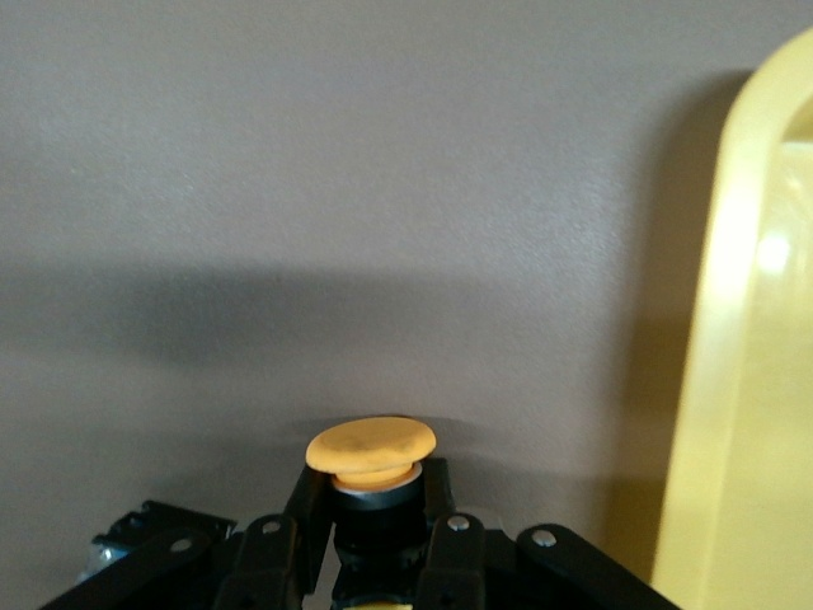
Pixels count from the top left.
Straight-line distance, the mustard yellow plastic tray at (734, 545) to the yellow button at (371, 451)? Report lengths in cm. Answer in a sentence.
A string stretched from the mustard yellow plastic tray at (734, 545) to the yellow button at (371, 451) would measure 12.4 cm.
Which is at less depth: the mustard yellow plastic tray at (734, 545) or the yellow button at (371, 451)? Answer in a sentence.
Of the mustard yellow plastic tray at (734, 545) and the yellow button at (371, 451), the one in front from the camera's view is the yellow button.
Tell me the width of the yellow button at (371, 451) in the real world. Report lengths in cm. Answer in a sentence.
The width across the yellow button at (371, 451) works out to 3.7 cm.
